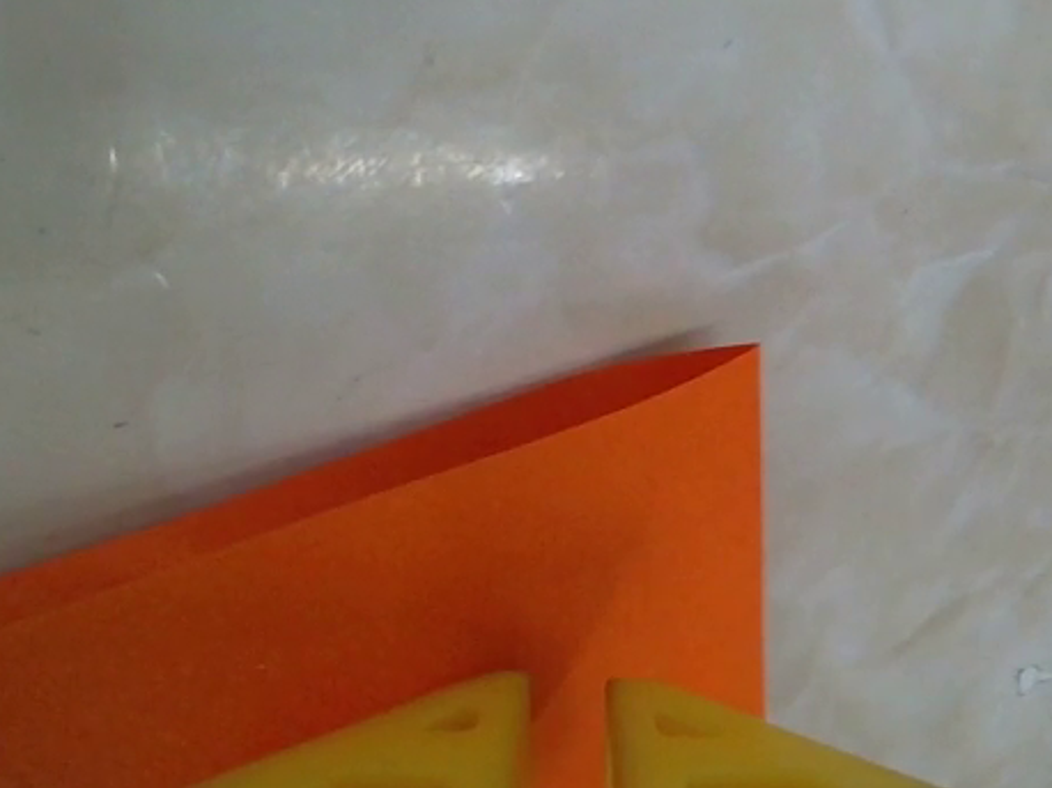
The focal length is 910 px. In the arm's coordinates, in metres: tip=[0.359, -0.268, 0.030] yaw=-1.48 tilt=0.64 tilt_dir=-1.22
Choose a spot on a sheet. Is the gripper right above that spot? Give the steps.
Sheet: pixel (370, 591)
Where the gripper would land: (530, 686)
Gap right in the image ≈ -0.017 m
Gap up in the image ≈ 0.017 m
Image right, in the arm's axes = (cos(yaw), sin(yaw)) = (cos(-1.48), sin(-1.48)) = (0.091, -0.996)
Image up, in the arm's axes = (-sin(yaw), cos(yaw)) = (0.996, 0.091)
Move = gap right × image right + gap up × image up = -0.017 × (0.091, -0.996) + 0.017 × (0.996, 0.091) = (0.015, 0.018) m
New position = tip + move = (0.359, -0.268) + (0.015, 0.018) = (0.374, -0.250) m
Length of the move = √(0.015² + 0.018²) = 0.023 m
Lined up (within 0.02 m)? 0.023 ≥ 0.02, so no
